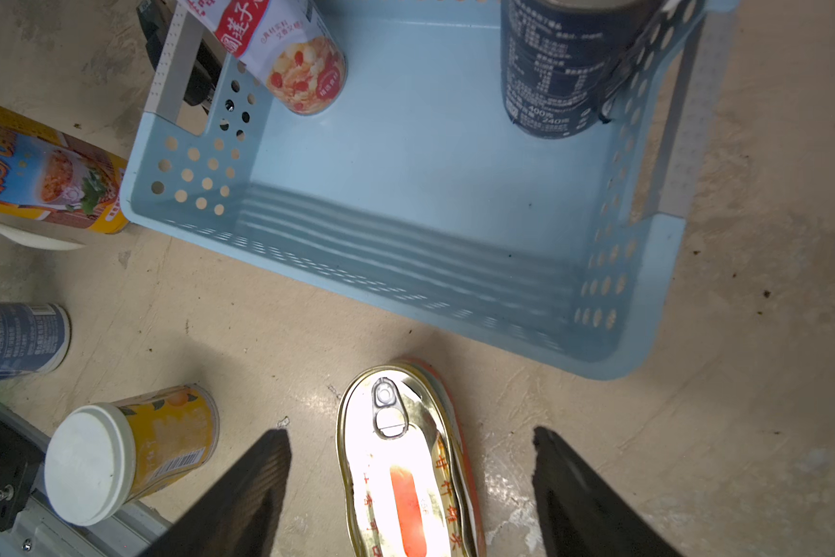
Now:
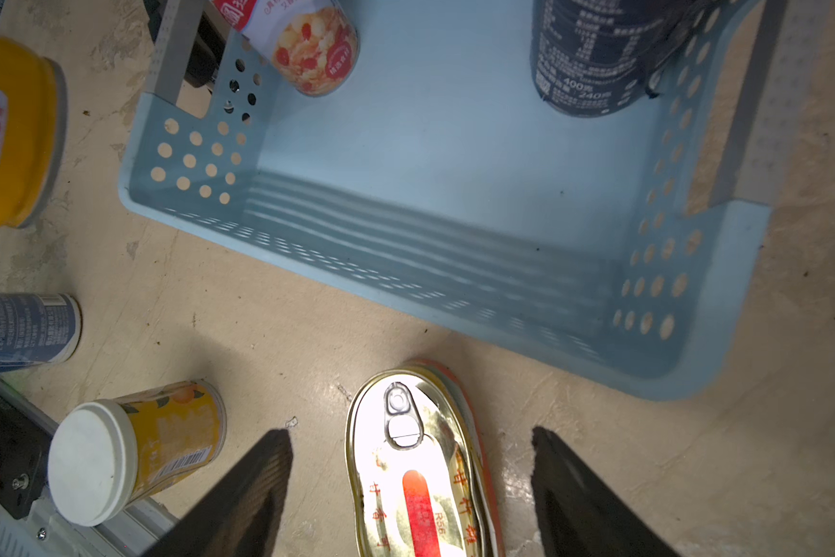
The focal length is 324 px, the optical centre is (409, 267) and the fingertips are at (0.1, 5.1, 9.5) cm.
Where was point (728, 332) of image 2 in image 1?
[655, 321]
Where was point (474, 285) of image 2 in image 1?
[452, 288]
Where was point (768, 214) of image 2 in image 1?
[684, 225]
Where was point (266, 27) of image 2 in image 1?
[262, 54]
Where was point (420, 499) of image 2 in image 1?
[405, 484]
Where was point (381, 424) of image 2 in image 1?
[370, 417]
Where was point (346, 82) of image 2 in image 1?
[335, 103]
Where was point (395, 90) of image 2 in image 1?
[380, 111]
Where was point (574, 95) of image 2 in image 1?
[538, 120]
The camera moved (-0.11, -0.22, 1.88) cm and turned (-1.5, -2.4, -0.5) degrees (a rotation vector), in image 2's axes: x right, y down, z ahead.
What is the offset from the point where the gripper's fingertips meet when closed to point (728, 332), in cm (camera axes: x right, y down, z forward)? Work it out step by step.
In image 1: (655, 321)
Lens distortion: small
Without the rotation = (655, 321) rotated by (1.5, 2.4, 0.5) degrees = (676, 316)
Shift in x = 676 − 728 = -52 px
Pixels from centre = 676 − 409 = 267 px
Depth = (focal length × move right − pixels from centre × move ahead) ÷ shift = (324 × (-0.11) − 267 × 1.88) ÷ (-52) = (-35.64 − 501.96) ÷ (-52) = -537.6 ÷ (-52) = 10.3 cm
Right of the camera ≈ 10.2 cm
Down from the camera ≈ 1.9 cm
Offset = (right, down, depth) − fingertips = (10.2, 1.9, 10.3) − (0.1, 5.1, 9.5) = (10.1, -3.2, 0.8) cm
Is that point where the fingertips would close? no
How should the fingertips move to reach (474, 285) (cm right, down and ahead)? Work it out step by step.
In image 1: (452, 288)
Lens distortion: small
Without the rotation = (452, 288) rotated by (1.5, 2.4, 0.5) degrees = (466, 280)
Shift in x = 466 − 474 = -8 px, too small to triangulate
Depth ≈ 20.6 cm
Right of the camera = (x − centre x) × depth ÷ focal length = (474 − 409) × 20.6 ÷ 324 = 4.1 cm
Down from the camera = (y − centre y) × depth ÷ focal length = (285 − 267) × 20.6 ÷ 324 = 1.1 cm
Offset = (right, down, depth) − fingertips = (4.1, 1.1, 20.6) − (0.1, 5.1, 9.5) = (4.0, -4.0, 11.1) cm
Is that point where the fingertips would close? no
